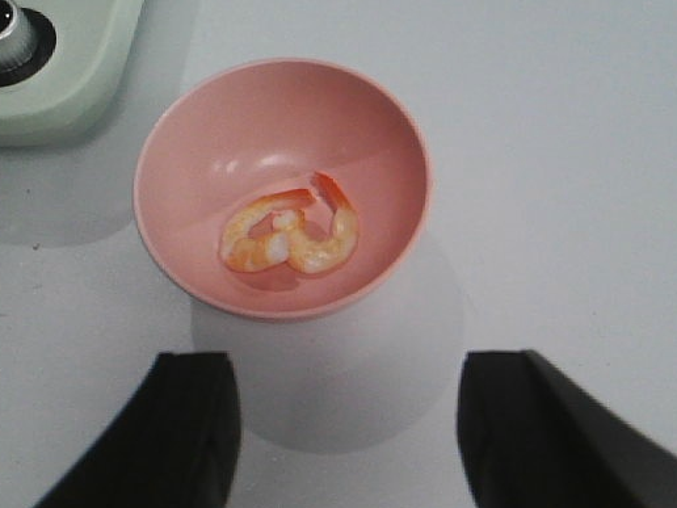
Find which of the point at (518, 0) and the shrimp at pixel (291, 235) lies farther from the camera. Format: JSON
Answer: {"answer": "point at (518, 0)"}
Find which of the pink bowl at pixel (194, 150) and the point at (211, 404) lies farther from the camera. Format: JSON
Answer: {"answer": "pink bowl at pixel (194, 150)"}
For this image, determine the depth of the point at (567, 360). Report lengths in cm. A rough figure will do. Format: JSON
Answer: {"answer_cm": 32}
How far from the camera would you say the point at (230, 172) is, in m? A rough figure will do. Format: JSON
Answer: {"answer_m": 0.34}
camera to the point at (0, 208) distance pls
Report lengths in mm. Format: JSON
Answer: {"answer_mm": 354}
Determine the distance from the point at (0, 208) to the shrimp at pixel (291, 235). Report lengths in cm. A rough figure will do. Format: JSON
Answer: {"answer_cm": 16}
